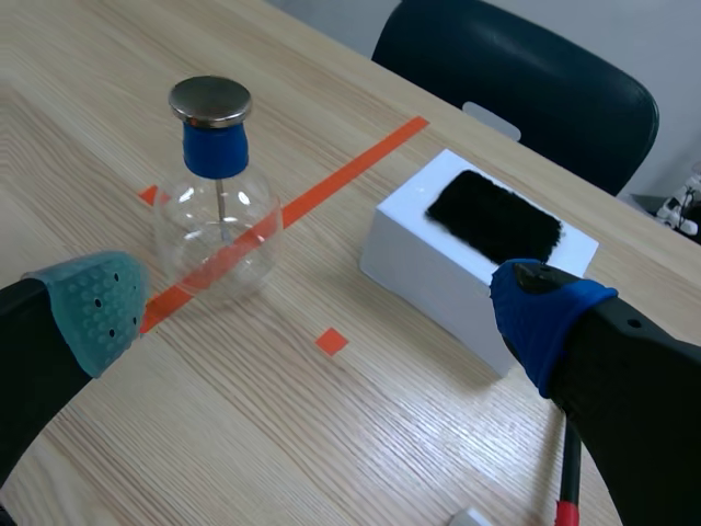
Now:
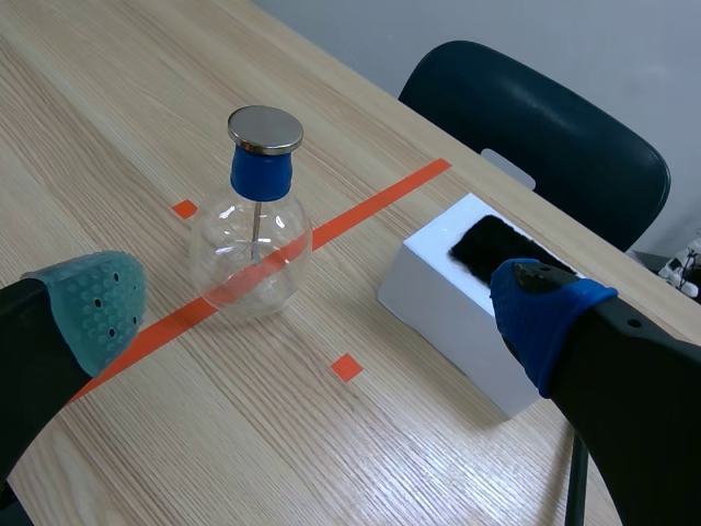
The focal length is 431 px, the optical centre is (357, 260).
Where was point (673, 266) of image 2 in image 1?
[671, 206]
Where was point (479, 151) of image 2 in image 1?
[459, 106]
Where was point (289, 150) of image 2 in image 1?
[240, 120]
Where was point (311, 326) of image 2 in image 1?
[292, 302]
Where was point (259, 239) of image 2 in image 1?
[225, 219]
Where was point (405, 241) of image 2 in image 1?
[379, 205]
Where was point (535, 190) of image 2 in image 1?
[520, 140]
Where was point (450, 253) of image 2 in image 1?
[427, 214]
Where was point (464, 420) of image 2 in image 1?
[456, 382]
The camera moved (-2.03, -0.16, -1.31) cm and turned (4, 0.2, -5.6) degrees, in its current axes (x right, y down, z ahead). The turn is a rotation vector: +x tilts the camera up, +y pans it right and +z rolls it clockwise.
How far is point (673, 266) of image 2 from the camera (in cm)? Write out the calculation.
Same point in image 1: (671, 206)
Lens distortion: small
Without the rotation = (671, 206) rotated by (-4, -0.2, 5.6) degrees = (670, 267)
Shift in x = 670 - 673 = -3 px, too small to triangulate
Estimated depth ≈ 159.4 cm
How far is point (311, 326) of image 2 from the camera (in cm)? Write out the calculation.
Same point in image 1: (292, 302)
Lens distortion: small
Without the rotation = (292, 302) rotated by (-4, -0.2, 5.6) degrees = (285, 326)
Shift in x = 285 - 311 = -26 px
Pixels from centre = 285 - 357 = -72 px
Depth = (focal length × move right - pixels from centre × move ahead) / shift = (431 × (-2.03) - (-72) × (-1.31)) / (-26) = (-874.93 - 94.32) / (-26) = -969.25 / (-26) = 37.3 cm
